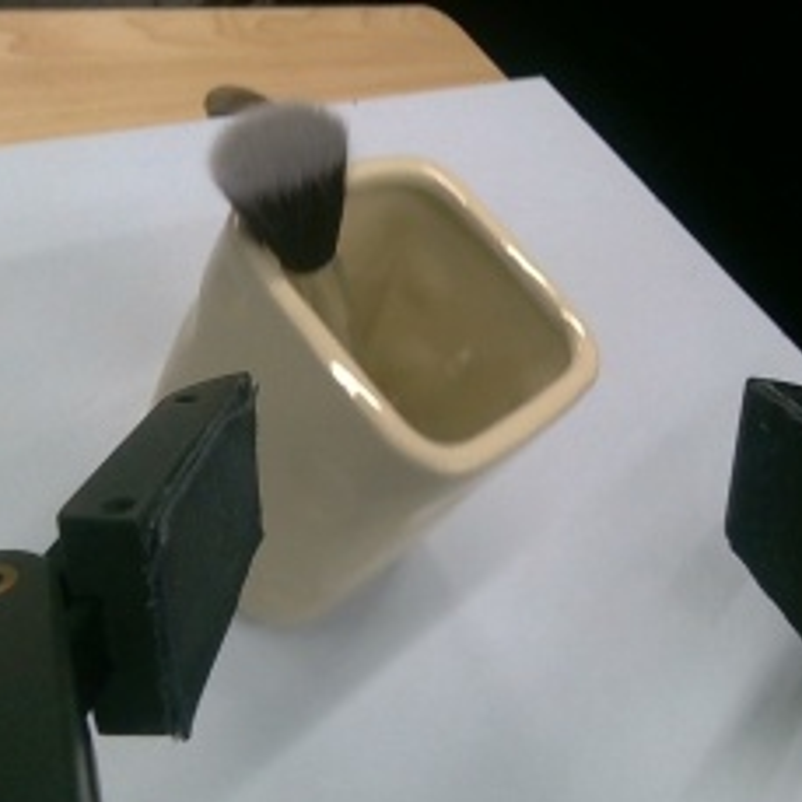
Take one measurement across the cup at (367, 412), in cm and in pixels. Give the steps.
Real span ≈ 7.6 cm
Opposite edges: (217, 242), (449, 505)
Span in pixels = √((449 - 217)² + (505 - 242)²) = 351 px
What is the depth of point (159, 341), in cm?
26.8
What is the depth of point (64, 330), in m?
0.253
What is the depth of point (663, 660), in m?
0.303
